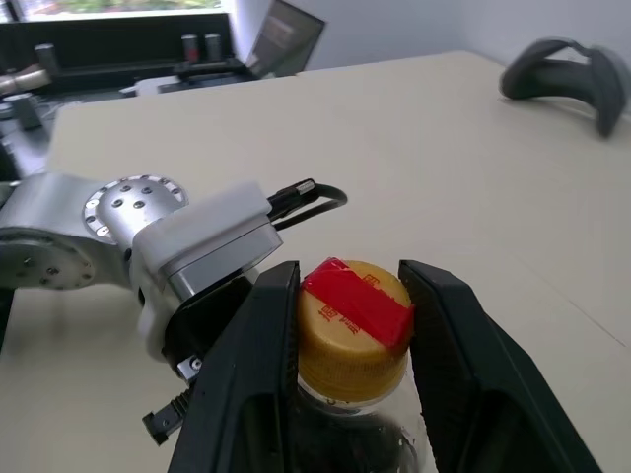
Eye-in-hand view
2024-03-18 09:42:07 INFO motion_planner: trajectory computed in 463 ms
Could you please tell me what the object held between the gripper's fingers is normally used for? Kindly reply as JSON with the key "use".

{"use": "holding and storing contents"}

Which one is less deep in the scene, the point at (340, 437) or the point at (209, 358)? Answer in a sentence.

Of the point at (209, 358) and the point at (340, 437), the one nearer the lens is the point at (209, 358).

Does the point at (510, 88) appear closer to the camera than the point at (356, 407) in this picture? (yes/no)

No.

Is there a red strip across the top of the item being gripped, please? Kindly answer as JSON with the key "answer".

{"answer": "yes"}

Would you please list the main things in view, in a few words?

Capped container, gripper fingers, robot arm, cable, table, dark curved object

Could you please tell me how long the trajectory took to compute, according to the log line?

463 ms

Work out how far the point at (304, 336) is from the camera's viewpoint. Answer in a sentence.

The estimated depth of the point at (304, 336) from the camera is 3.2 in.

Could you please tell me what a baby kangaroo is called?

A joey

what is distance of the yellow cap at (354, 330) to the camera
Answer in a sentence.

From the lens, the yellow cap at (354, 330) is about 3.2 in away.

